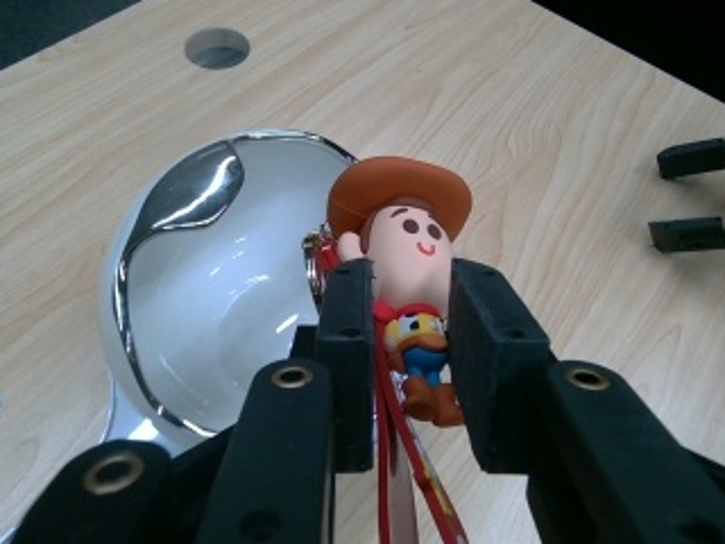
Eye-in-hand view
What's farther from the viewpoint: point column 492, row 363 or point column 671, row 395? Point column 671, row 395
Give an estimate of the distance between point column 644, row 148 and point column 193, row 429. (in centimetres) Round it. Approximately 37 cm
which one closer to camera, point column 254, row 275 or point column 644, row 148? Point column 254, row 275
Camera-to-point column 193, row 429 range? (in centimetres) Round it. Approximately 16 cm
What's the z-distance of point column 565, row 218 from the camera? (in centimetres) Round it. Approximately 33 cm
What's the distance from my viewpoint to point column 547, row 436? (in centimetres) Round it. Approximately 7 cm
how far is point column 547, row 436 from point column 671, row 395 in real life
(in centimetres) Round it. Approximately 26 cm
Distance between point column 565, row 218 and point column 492, row 363 please
(in centimetres) Round it. Approximately 29 cm
